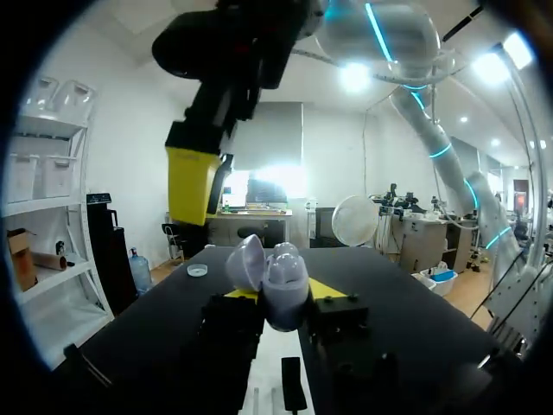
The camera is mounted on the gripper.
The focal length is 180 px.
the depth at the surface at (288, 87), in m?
2.27 m.
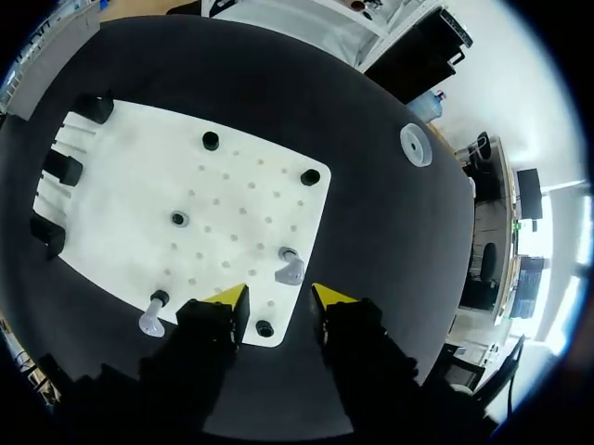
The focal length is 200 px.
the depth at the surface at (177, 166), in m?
0.13 m.
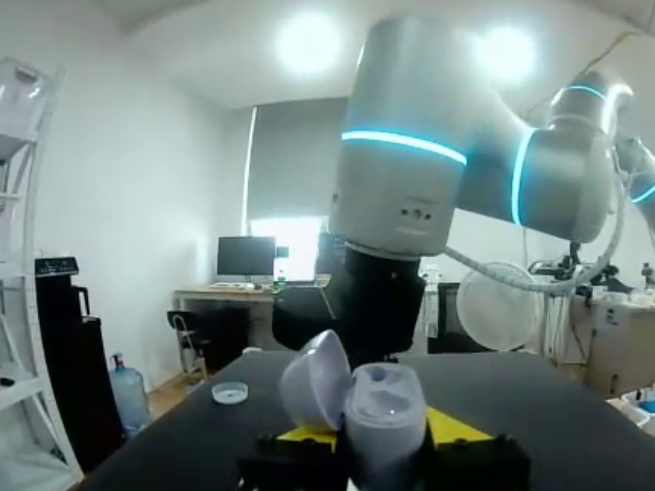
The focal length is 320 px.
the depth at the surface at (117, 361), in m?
1.39 m.
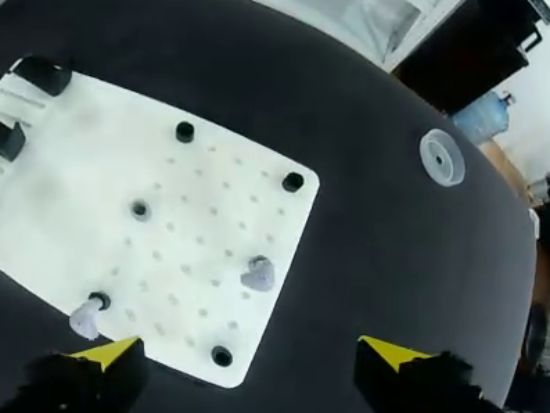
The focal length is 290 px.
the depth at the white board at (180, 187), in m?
0.18 m.
